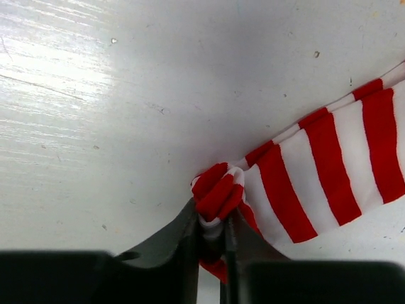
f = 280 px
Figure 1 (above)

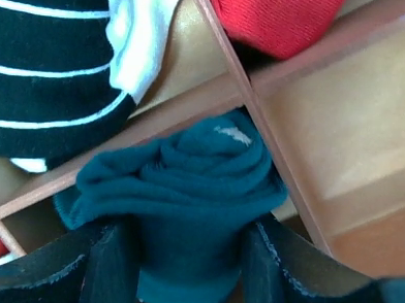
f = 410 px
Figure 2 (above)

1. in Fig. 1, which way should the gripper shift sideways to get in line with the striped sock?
right
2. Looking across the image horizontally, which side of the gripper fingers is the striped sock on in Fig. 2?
left
